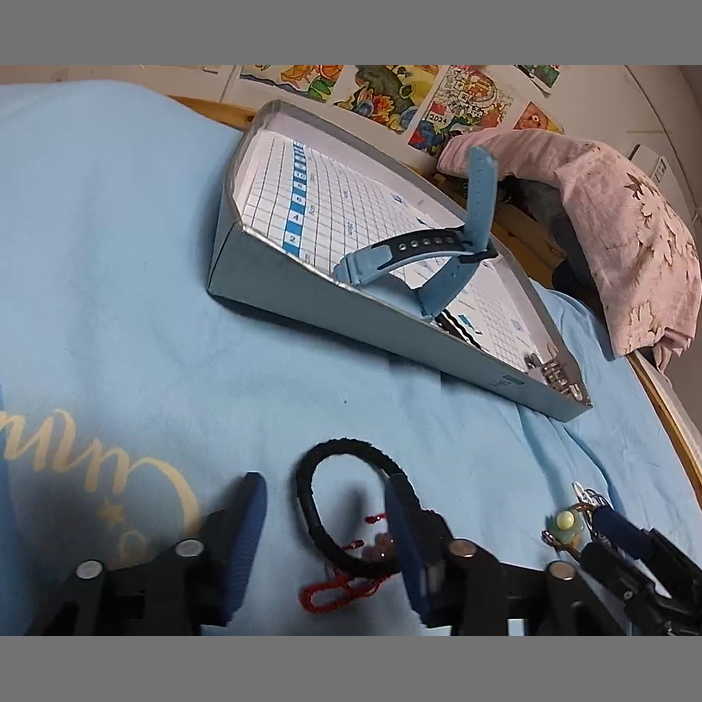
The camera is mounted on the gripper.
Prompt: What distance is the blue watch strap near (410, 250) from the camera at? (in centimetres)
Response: About 15.5 cm.

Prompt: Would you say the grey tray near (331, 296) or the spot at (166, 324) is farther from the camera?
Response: The grey tray near (331, 296).

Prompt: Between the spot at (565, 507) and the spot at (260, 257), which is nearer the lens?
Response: The spot at (260, 257).

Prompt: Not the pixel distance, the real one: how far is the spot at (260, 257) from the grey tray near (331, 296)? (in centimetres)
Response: About 3.2 cm.

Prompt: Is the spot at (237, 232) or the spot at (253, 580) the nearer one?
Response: The spot at (253, 580).

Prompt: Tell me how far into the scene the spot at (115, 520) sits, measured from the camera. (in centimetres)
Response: About 7.0 cm.

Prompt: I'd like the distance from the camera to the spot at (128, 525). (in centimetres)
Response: About 7.2 cm.

